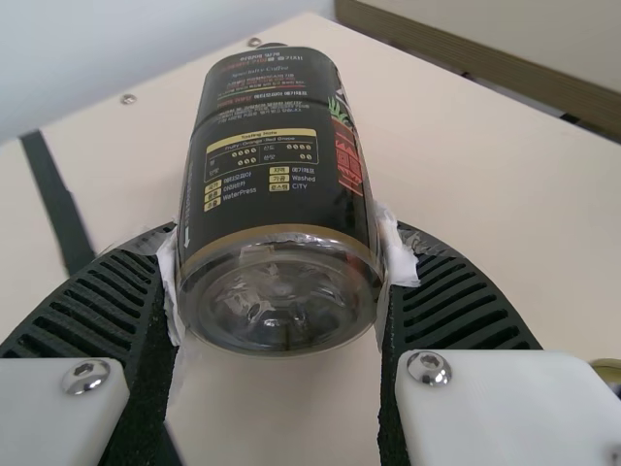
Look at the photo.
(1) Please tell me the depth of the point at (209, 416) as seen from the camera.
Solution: 162 mm.
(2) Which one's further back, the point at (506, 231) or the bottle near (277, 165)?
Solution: The point at (506, 231).
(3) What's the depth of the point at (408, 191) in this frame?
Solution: 231 mm.
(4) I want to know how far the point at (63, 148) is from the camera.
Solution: 303 mm.
